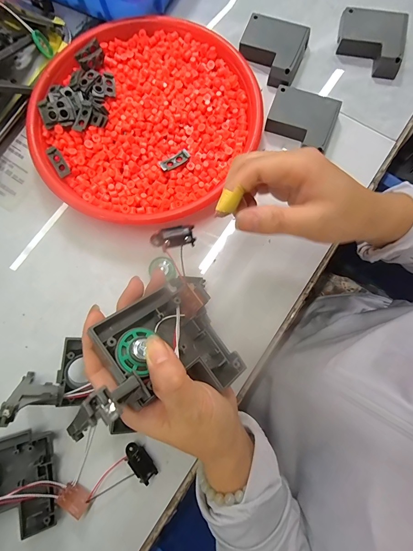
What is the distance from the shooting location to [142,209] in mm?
297

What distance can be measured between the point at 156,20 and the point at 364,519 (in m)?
0.502

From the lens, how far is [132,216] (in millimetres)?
292

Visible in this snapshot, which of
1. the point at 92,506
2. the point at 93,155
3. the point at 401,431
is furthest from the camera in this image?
the point at 93,155

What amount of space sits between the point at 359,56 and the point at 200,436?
454 millimetres

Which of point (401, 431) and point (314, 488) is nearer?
point (401, 431)

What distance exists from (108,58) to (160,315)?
0.339 meters

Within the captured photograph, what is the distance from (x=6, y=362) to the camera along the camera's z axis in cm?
29.5

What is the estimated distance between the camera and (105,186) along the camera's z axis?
0.304m

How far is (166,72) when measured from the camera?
0.336 m

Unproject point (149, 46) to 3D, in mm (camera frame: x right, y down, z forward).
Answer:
(-69, -276, 343)

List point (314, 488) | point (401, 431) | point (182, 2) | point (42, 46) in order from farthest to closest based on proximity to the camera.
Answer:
point (182, 2) → point (42, 46) → point (314, 488) → point (401, 431)

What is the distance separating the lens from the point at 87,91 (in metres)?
0.328

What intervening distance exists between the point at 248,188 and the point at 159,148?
0.175 meters

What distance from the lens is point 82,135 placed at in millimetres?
316

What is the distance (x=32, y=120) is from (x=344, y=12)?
39.7 cm

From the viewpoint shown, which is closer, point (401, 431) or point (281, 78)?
point (401, 431)

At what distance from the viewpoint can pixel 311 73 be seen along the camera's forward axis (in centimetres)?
35.9

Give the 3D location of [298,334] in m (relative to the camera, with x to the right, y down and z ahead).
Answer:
(0.100, 0.065, 0.311)

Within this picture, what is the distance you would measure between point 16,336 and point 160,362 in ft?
0.724

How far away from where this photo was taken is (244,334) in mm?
303

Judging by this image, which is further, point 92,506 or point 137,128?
point 137,128

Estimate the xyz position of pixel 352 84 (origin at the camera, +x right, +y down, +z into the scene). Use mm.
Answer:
(181, -236, 352)
